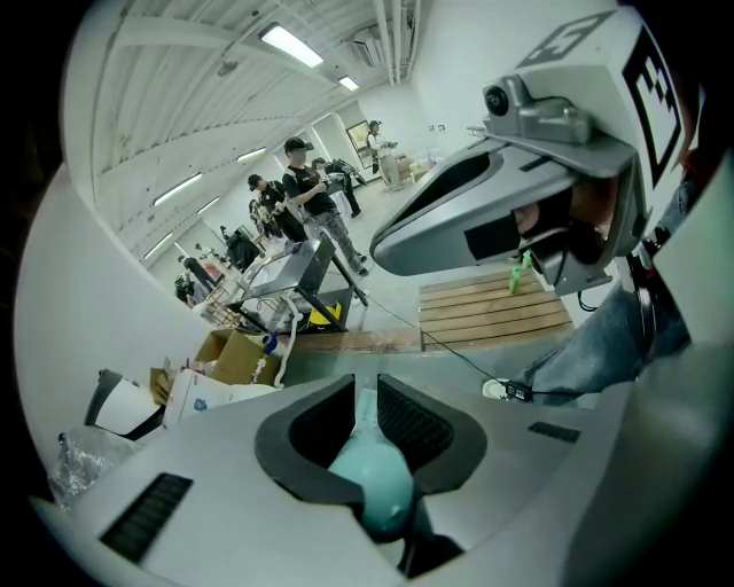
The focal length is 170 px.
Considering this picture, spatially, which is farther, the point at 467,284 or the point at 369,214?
the point at 369,214

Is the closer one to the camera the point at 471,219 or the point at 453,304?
the point at 471,219

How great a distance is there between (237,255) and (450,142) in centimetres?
606.2

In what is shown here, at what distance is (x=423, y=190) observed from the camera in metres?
0.099

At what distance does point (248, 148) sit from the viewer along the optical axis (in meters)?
3.633

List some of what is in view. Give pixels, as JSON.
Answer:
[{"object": "mop handle", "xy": [374, 483]}]

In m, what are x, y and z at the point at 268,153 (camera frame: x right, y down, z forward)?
(-3.493, -4.913, 4.701)

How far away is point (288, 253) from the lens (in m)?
1.346

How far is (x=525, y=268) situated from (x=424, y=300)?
1.014 metres

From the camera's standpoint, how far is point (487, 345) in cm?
90.0

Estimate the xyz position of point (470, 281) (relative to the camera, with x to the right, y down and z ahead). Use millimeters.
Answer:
(928, -91, 1435)

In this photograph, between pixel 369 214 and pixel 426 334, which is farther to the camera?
pixel 369 214

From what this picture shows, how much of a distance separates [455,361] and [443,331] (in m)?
0.288

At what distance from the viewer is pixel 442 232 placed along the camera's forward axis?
7.5 centimetres

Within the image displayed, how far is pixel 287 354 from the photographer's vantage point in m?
1.416

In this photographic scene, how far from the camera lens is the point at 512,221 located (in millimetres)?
69

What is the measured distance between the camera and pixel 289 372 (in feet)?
4.292

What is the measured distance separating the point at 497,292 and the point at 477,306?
0.747 ft
